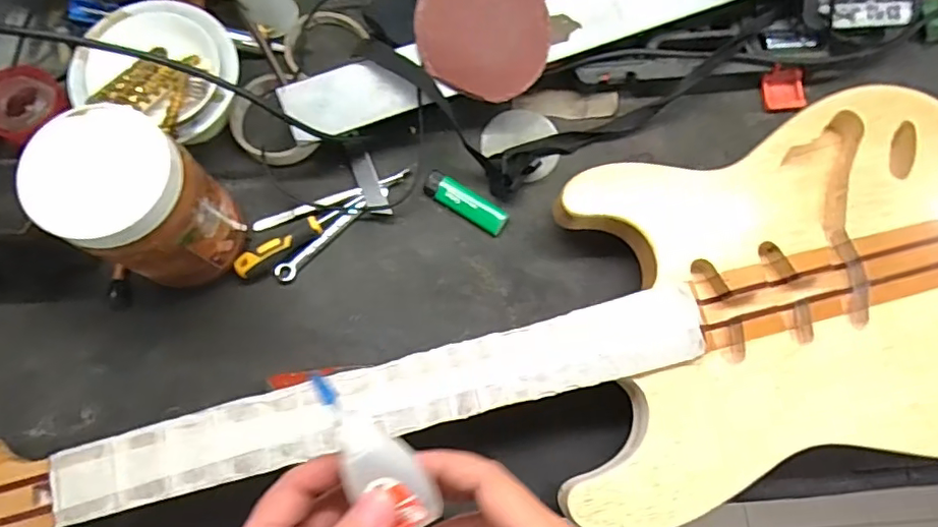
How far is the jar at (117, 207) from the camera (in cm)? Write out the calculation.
Opposite edges: (28, 141), (243, 245)
Real size ≈ 18.1 cm
Size in the image = √((243 - 28)² + (245 - 141)²) = 239 px
Focal length ≈ 580 px
Depth = focal length · real size / size in the image = 580 · 18.1 / 239 = 43.9 cm
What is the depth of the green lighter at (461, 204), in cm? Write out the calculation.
Opposite edges: (426, 178), (504, 227)
Real size ≈ 8.4 cm
Size in the image = √((504 - 426)² + (227 - 178)²) = 92 px
Depth = focal length · real size / size in the image = 580 · 8.4 / 92 = 53.0 cm
